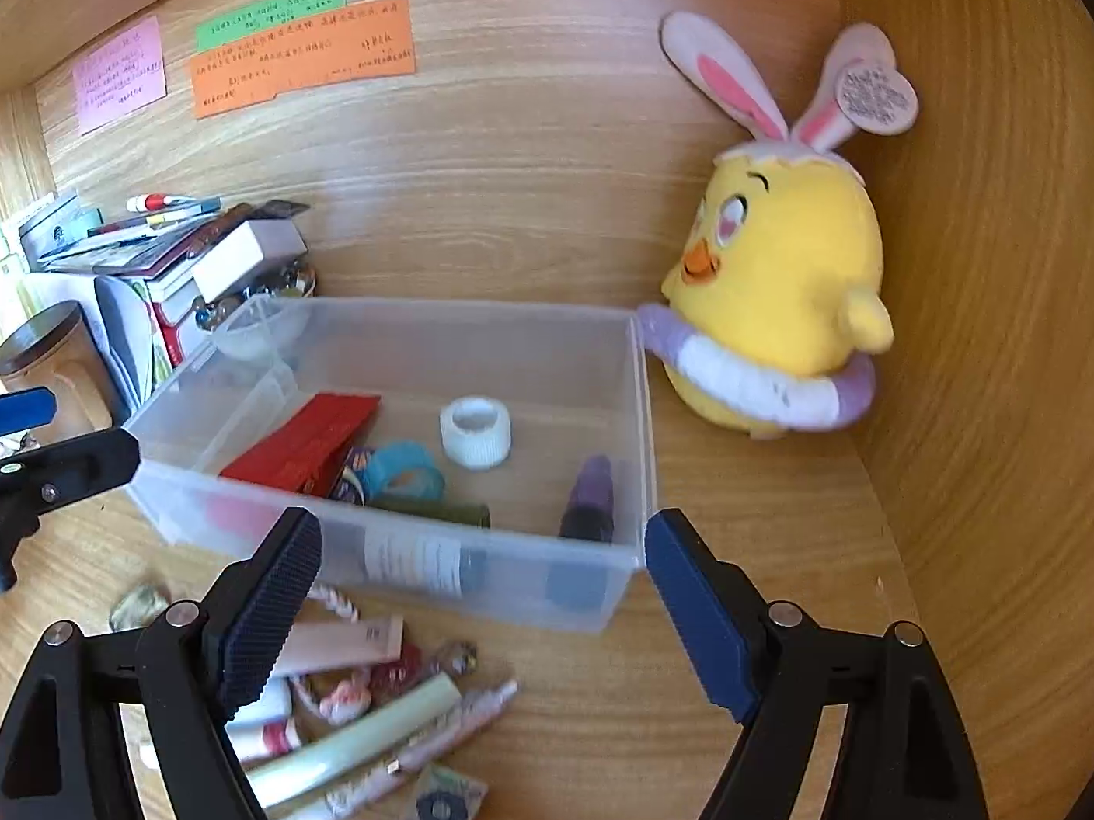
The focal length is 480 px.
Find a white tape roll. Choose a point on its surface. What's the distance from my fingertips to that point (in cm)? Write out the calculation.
Where the fingertips would meet: pixel (484, 524), depth ~ 12.9 cm
White tape roll: pixel (474, 425), depth ~ 28.3 cm
Ahead = object depth - fingertip depth = 28.3 - 12.9 = 15.4 cm
Right of the fingertips ~ -0.5 cm
Down from the fingertips ~ -1.7 cm
Straight-line distance = sqrt(ahead**2 + right**2 + down**2) = sqrt(15.4**2 + (-0.5)**2 + (-1.7)**2) = 15.5 cm
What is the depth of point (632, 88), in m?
0.274
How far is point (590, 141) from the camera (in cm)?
30.7
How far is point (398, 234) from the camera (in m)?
0.375
